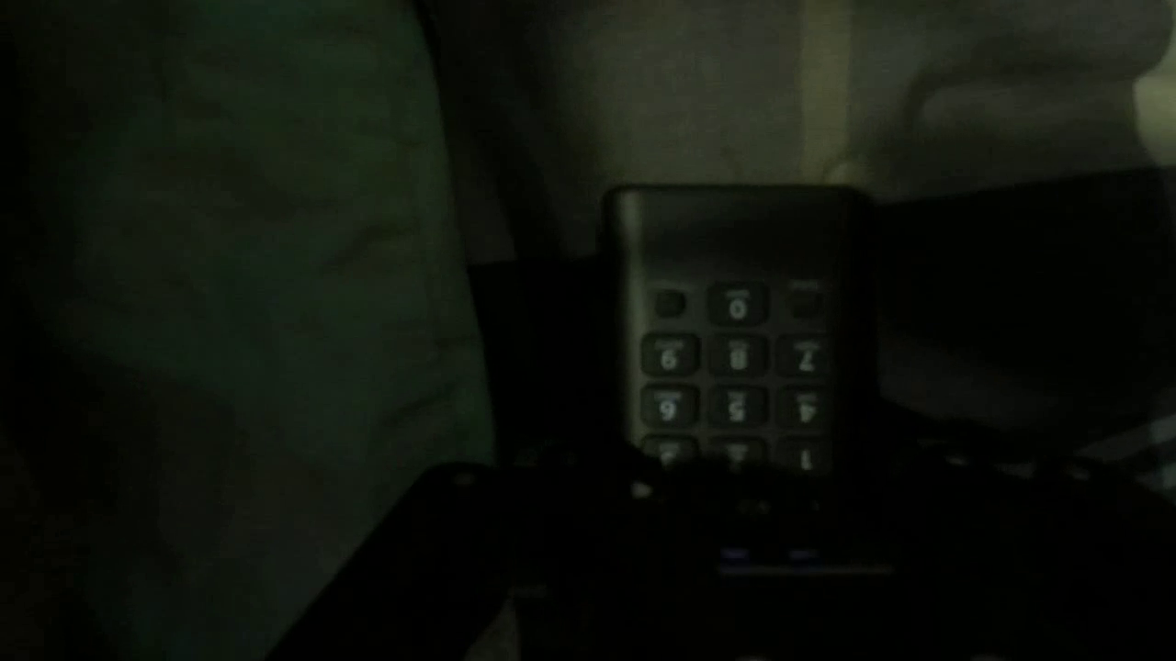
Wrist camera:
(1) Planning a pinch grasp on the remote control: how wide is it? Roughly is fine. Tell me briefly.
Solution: Looks like 5 centimetres.
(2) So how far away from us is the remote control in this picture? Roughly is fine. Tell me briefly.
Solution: Depth: 13 centimetres.
